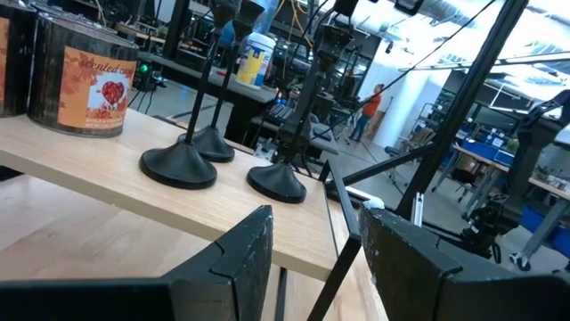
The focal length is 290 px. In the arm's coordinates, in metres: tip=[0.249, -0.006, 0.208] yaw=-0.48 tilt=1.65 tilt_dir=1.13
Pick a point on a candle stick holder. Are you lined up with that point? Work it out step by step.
Candle stick holder: at (175, 165)
Spot straight below the gripper: below the image
Gap right in the image ≈ -0.094 m
Gap up in the image ≈ 0.140 m
Image right, in the arm's axes = (cos(yaw), sin(yaw)) = (cos(-0.48), sin(-0.48)) = (0.887, -0.462)
Image up, in the arm's axes = (-sin(yaw), cos(yaw)) = (0.462, 0.887)
Move = gap right × image right + gap up × image up = -0.094 × (0.887, -0.462) + 0.140 × (0.462, 0.887) = (-0.019, 0.168) m
New position = tip + move = (0.249, -0.006) + (-0.019, 0.168) = (0.230, 0.162) m
Length of the move = √((-0.019)² + 0.168²) = 0.169 m
Lined up (within 0.02 m)? 0.169 ≥ 0.02, so no
